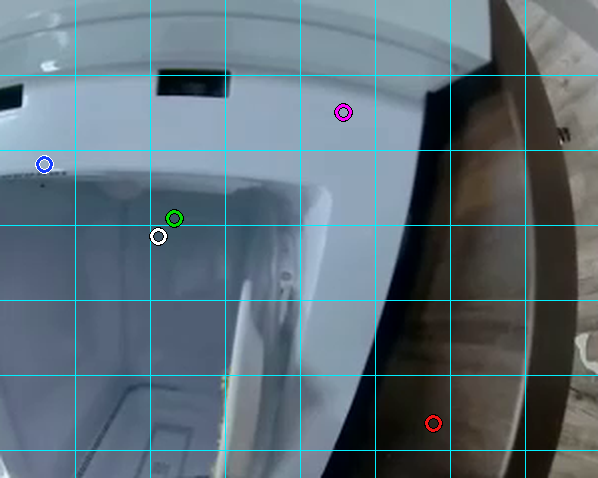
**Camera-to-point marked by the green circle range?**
34.0 centimeters.

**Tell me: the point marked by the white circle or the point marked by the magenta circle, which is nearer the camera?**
The point marked by the magenta circle.

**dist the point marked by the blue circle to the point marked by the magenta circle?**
11.0 centimeters.

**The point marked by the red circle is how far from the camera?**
10.3 centimeters.

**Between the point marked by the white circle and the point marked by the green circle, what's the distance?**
2.9 centimeters.

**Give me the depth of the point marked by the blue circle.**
9.2 centimeters.

